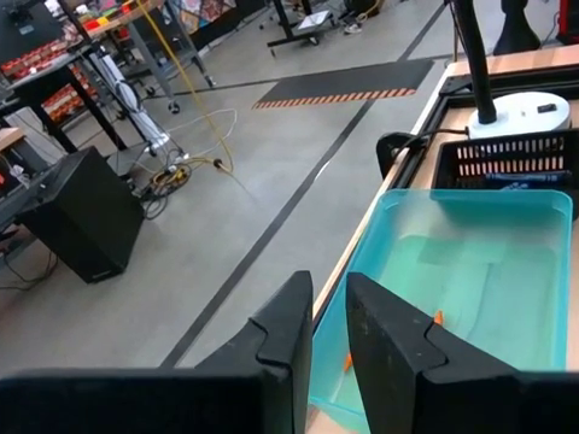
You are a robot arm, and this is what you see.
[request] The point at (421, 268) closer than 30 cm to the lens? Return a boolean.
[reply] false
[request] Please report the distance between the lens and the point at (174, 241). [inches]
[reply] Its depth is about 90.7 in.
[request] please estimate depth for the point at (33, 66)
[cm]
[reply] I'd estimate 272.3 cm.
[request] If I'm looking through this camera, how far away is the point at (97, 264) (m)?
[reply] 2.189 m from the camera.
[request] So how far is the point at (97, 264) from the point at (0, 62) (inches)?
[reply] About 62.3 in.
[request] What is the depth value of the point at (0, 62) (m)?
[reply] Maybe 2.582 m.
